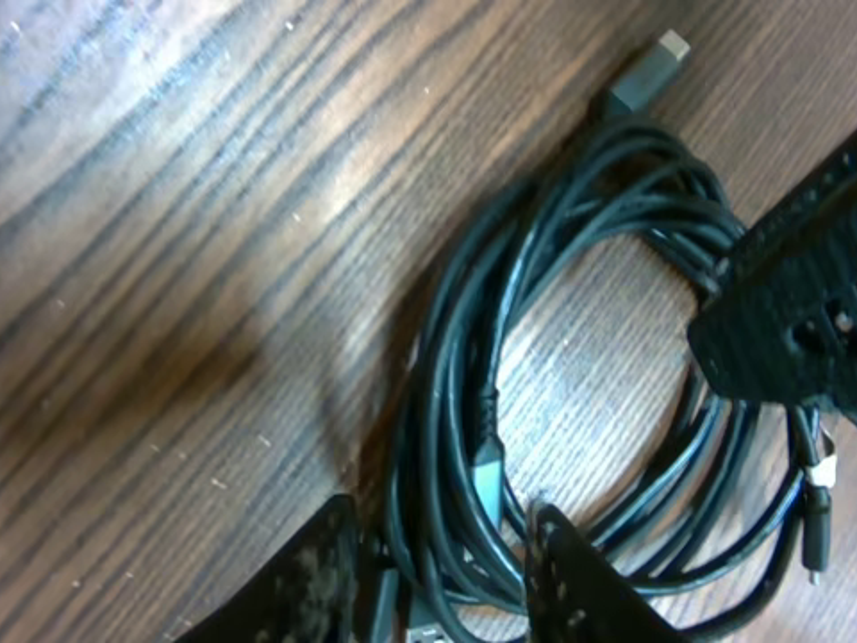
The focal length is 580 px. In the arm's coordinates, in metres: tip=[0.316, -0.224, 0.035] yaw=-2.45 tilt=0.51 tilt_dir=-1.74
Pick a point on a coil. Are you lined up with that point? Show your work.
Coil: at (475, 359)
Spot straight below the gripper: (372, 444)
Gap right in the image ≈ 0.020 m
Gap up in the image ≈ 0.021 m
Image right, in the arm's axes = (cos(yaw), sin(yaw)) = (cos(-2.45), sin(-2.45)) = (-0.770, -0.638)
Image up, in the arm's axes = (-sin(yaw), cos(yaw)) = (0.638, -0.770)
Move = gap right × image right + gap up × image up = 0.020 × (-0.770, -0.638) + 0.021 × (0.638, -0.770) = (-0.002, -0.029) m
Target = tip + move = (0.316, -0.224) + (-0.002, -0.029) = (0.314, -0.253) m
Distance to move = √((-0.002)² + (-0.029)²) = 0.029 m
Lined up (within 0.02 m)? 0.029 ≥ 0.02, so no
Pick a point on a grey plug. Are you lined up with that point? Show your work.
Grey plug: at (648, 77)
Spot straight below the gripper: (372, 444)
Gap right in the image ≈ 0.073 m
Gap up in the image ≈ 0.089 m
Image right, in the arm's axes = (cos(yaw), sin(yaw)) = (cos(-2.45), sin(-2.45)) = (-0.770, -0.638)
Image up, in the arm's axes = (-sin(yaw), cos(yaw)) = (0.638, -0.770)
Move = gap right × image right + gap up × image up = 0.073 × (-0.770, -0.638) + 0.089 × (0.638, -0.770) = (0.001, -0.115) m
Target = tip + move = (0.316, -0.224) + (0.001, -0.115) = (0.317, -0.339) m
Distance to move = √(0.001² + (-0.115)²) = 0.115 m
Lined up (within 0.02 m)? 0.115 ≥ 0.02, so no
